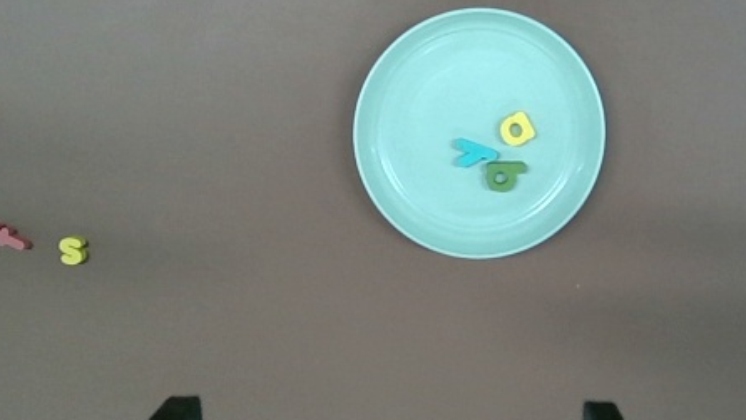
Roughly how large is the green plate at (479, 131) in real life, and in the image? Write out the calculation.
Physical size ≈ 20.0 cm
Opposite edges: (353, 133), (606, 133)
Size in pixels = 606 − 353 = 253 px
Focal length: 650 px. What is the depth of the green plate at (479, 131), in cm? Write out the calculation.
Depth = focal length × physical size / size in pixels = 650 × 20.0 / 253 = 51.4 cm
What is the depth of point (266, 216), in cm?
55.8
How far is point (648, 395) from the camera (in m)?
0.568
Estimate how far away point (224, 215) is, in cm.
56.0
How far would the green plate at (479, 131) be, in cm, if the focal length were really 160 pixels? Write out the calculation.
Depth = focal length × physical size / size in pixels = 160 × 20.0 / 253 = 12.6 cm
